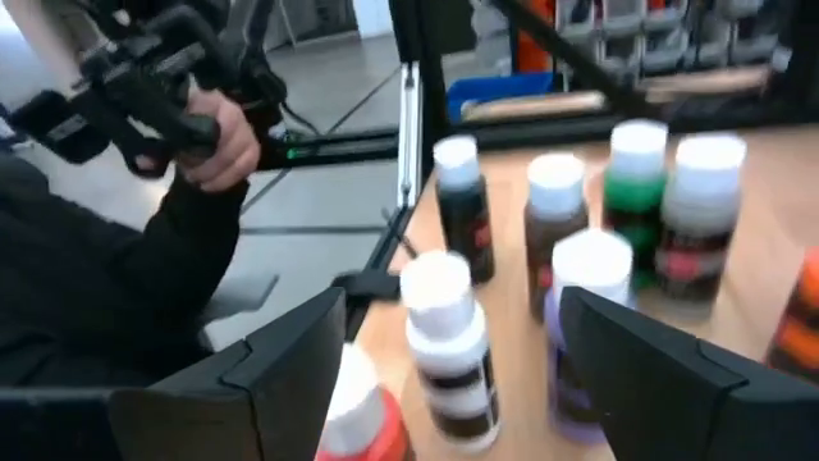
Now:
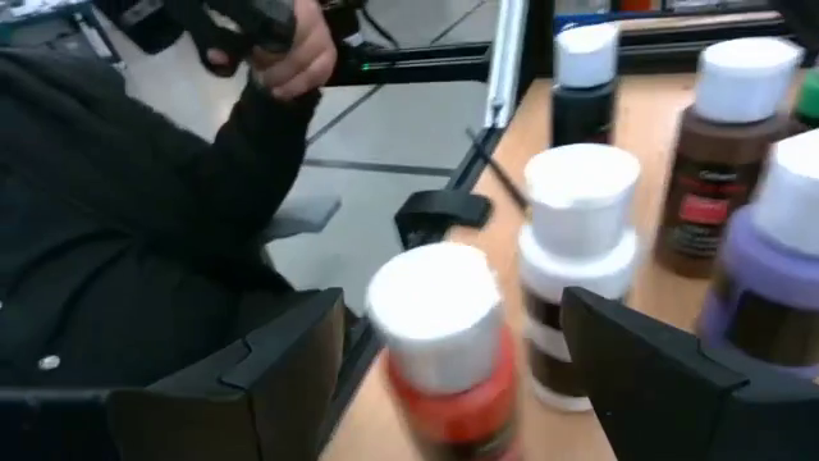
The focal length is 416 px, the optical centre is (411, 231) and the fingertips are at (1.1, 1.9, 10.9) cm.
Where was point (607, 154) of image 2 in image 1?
[451, 264]
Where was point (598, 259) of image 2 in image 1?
[456, 339]
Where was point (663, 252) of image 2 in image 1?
[534, 309]
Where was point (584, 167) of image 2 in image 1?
[436, 275]
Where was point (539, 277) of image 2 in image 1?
[420, 356]
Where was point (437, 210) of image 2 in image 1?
[358, 292]
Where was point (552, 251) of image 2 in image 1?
[424, 337]
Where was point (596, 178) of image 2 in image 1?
[446, 285]
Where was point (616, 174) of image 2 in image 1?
[457, 280]
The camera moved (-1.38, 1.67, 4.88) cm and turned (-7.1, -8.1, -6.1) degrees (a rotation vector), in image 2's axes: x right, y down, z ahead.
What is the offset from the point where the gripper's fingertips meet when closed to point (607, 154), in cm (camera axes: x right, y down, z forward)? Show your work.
Match in image 1: (451, 264)
Lens distortion: small
Corrected for the turn = (451, 264) rotated by (7.1, 8.1, 6.1) degrees = (510, 220)
Shift in x = 510 - 607 = -97 px
Pixels from centre = 510 - 411 = 99 px
Depth = (focal length · move right - pixels from centre · move ahead) / shift = (416 · (-1.38) - 99 · 4.88) / (-97) = (-574.08 - 483.12) / (-97) = -1057.2 / (-97) = 10.9 cm
Right of the camera = (x - centre x) · depth / focal length = (607 - 411) · 10.9 / 416 = 5.1 cm
Down from the camera = (y - centre y) · depth / focal length = (154 - 231) · 10.9 / 416 = -2.0 cm
Offset = (right, down, depth) - fingertips = (5.1, -2.0, 10.9) - (1.1, 1.9, 10.9) = (4.0, -3.9, 0.0) cm
Between the fingers? no
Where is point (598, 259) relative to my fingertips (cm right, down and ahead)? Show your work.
Match in image 1: (456, 339)
Lens distortion: small
Corrected for the turn = (456, 339) rotated by (7.1, 8.1, 6.1) degrees = (506, 295)
Shift in x = 506 - 598 = -92 px
Pixels from centre = 506 - 411 = 95 px
Depth = (focal length · move right - pixels from centre · move ahead) / shift = (416 · (-1.38) - 95 · 4.88) / (-92) = (-574.08 - 463.6) / (-92) = -1037.68 / (-92) = 11.3 cm
Right of the camera = (x - centre x) · depth / focal length = (598 - 411) · 11.3 / 416 = 5.1 cm
Down from the camera = (y - centre y) · depth / focal length = (259 - 231) · 11.3 / 416 = 0.8 cm
Offset = (right, down, depth) - fingertips = (5.1, 0.8, 11.3) - (1.1, 1.9, 10.9) = (4.0, -1.1, 0.4) cm
Between the fingers? maybe
